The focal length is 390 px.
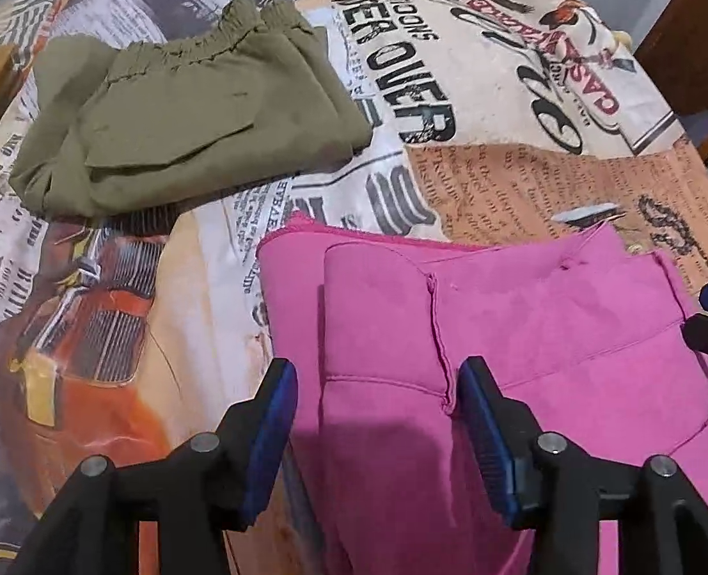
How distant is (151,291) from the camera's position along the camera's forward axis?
23.7 centimetres

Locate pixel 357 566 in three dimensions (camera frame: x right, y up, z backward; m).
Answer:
(0.000, -0.078, -0.089)

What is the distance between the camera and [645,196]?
30.8 cm

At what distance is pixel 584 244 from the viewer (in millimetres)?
175

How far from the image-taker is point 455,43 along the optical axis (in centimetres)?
28.1

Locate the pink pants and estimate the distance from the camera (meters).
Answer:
(510, 343), 0.136 meters

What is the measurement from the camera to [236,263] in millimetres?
214

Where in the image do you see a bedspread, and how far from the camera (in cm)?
[503, 125], 25.4 cm

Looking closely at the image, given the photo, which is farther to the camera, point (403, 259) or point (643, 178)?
point (643, 178)

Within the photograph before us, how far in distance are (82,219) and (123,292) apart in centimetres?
6.7

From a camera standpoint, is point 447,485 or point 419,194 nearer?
point 447,485

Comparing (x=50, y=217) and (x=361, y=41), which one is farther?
(x=361, y=41)

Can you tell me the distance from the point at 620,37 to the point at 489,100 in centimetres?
32.8

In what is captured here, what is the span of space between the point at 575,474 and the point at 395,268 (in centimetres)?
9.2

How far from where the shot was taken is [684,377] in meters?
0.135

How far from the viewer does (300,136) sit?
0.741ft

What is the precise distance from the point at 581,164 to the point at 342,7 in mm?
271

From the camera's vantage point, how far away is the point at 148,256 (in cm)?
24.7

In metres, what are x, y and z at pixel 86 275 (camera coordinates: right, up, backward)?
(-0.181, 0.006, -0.220)
